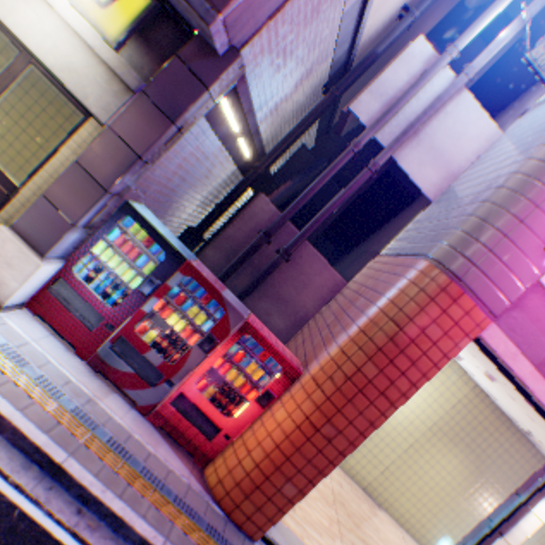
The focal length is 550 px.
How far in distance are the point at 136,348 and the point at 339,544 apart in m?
5.51

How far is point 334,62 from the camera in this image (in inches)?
483

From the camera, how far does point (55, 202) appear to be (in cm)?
731

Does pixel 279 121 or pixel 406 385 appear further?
pixel 279 121

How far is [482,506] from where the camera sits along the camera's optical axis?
14669 mm

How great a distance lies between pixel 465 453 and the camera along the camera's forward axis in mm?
14641

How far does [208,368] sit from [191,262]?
4.99ft

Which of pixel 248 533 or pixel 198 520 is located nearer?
pixel 198 520

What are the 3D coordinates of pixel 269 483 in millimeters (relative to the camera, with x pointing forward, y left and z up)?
(7287, 37, -2934)

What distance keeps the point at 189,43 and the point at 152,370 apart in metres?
4.25

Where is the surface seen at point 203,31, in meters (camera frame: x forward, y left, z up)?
(6.75, 0.72, 2.63)

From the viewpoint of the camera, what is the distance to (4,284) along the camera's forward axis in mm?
7329

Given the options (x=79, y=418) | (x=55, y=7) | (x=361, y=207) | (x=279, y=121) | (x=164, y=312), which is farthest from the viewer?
(x=361, y=207)

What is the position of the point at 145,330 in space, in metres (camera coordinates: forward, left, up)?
(7.98, 1.76, -0.88)

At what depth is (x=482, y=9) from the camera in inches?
736

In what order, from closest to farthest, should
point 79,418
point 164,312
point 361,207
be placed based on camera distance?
point 79,418 < point 164,312 < point 361,207

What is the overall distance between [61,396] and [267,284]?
19.9ft

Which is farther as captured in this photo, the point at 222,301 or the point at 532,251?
the point at 222,301

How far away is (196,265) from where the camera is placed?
26.5 feet

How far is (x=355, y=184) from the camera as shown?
1163 cm

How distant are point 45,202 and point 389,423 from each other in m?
10.8

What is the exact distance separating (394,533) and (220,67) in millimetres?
11929

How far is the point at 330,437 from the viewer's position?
23.7 feet
